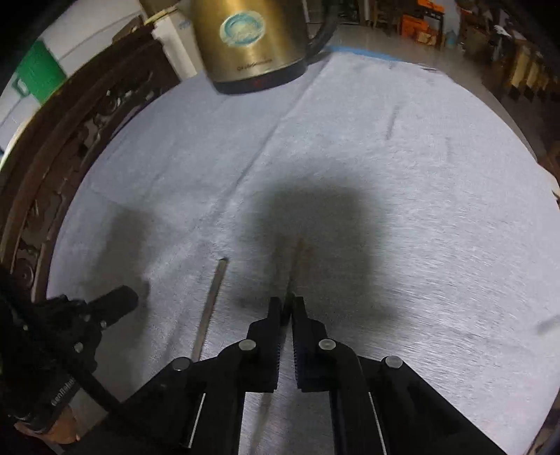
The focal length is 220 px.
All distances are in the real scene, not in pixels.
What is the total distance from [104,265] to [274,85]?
1.004 feet

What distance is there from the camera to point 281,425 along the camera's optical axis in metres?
0.105

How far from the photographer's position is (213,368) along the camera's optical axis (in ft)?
0.216

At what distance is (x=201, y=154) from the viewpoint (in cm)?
20.0

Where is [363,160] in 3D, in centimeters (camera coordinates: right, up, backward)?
(6.8, 7.3, -16.3)

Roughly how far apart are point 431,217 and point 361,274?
0.245 feet

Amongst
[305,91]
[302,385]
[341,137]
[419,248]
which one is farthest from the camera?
[305,91]

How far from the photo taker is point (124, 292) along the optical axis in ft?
0.426

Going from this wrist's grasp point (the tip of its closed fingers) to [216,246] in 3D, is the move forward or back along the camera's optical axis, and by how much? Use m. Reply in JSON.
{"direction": "forward", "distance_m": 0.028}

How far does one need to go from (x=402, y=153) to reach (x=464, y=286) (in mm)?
125

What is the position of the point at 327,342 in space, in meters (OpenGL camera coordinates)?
(0.018, -0.040, -0.084)

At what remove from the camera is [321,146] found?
6.88 inches

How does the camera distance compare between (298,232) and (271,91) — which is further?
(271,91)

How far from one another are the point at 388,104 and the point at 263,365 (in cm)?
27.0

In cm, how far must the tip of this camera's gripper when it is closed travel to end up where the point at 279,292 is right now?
1.2

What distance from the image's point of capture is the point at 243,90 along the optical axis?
23.1 centimetres

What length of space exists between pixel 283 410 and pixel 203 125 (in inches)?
11.75

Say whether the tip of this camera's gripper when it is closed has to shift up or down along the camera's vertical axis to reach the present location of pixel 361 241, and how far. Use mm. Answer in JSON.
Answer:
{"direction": "up", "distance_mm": 40}

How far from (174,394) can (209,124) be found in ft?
0.876

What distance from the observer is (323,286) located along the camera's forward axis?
134mm

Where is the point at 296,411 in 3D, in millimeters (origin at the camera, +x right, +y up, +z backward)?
(8, -104, -108)

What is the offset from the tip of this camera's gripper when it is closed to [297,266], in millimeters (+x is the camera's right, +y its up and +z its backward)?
(8, 23, -12)

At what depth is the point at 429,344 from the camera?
10.6cm

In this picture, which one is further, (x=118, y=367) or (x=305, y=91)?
(x=305, y=91)

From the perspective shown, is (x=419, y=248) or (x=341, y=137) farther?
(x=341, y=137)

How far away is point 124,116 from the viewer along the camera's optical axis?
356mm

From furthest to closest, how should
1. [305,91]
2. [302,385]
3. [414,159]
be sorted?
[305,91] > [414,159] > [302,385]
